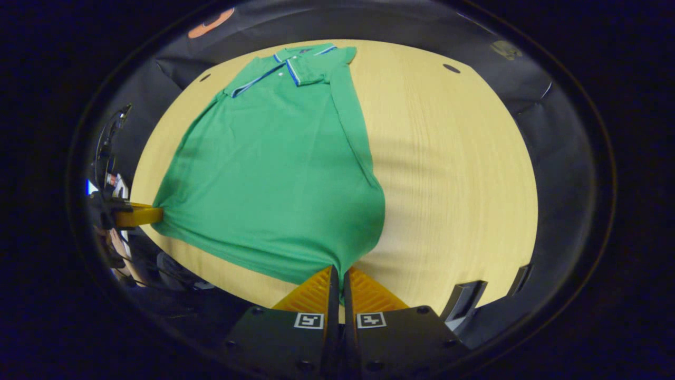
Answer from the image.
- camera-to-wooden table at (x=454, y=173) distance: 18.3 centimetres
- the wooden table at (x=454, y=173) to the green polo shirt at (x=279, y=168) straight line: 22.3 centimetres
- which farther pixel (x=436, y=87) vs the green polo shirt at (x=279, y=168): Pixel (x=436, y=87)
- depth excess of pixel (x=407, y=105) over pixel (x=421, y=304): 6.3 centimetres
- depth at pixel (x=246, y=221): 18.2 centimetres
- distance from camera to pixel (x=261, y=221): 18.1 centimetres
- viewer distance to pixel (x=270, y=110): 22.1 centimetres
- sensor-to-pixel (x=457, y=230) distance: 16.7 centimetres
